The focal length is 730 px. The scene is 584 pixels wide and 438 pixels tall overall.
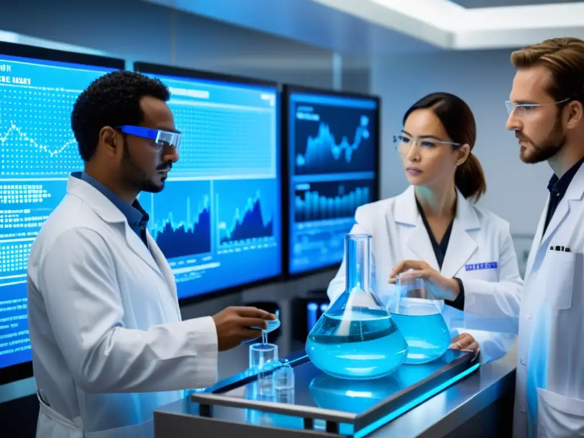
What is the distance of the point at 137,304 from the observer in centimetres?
146

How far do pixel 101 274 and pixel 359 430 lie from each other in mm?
559

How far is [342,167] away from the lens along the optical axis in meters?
3.37

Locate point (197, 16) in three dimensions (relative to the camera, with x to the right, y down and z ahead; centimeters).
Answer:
(-38, -81, 293)

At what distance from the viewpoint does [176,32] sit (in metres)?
2.80

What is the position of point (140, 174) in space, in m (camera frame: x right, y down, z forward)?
(-0.32, -0.09, 1.53)

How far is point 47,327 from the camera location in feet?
4.69

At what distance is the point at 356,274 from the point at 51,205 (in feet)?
2.80

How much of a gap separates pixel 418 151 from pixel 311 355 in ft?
3.44

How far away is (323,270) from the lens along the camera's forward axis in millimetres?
3277

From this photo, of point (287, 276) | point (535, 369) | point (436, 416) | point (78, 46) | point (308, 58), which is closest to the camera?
point (436, 416)

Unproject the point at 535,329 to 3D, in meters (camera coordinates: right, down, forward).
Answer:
(0.57, 0.26, 1.72)

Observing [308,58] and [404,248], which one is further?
[308,58]

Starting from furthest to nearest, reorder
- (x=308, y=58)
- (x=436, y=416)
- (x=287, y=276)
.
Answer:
(x=308, y=58) > (x=287, y=276) > (x=436, y=416)

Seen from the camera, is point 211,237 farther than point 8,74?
Yes

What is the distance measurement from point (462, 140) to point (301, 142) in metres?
0.93

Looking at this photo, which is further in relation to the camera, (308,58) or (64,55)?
(308,58)

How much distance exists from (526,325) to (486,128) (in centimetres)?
225

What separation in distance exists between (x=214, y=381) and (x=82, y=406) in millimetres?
287

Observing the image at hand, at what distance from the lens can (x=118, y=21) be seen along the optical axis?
8.11 feet

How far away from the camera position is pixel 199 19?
2.94 metres

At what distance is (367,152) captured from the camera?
3.56 m

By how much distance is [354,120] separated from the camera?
3.44 m
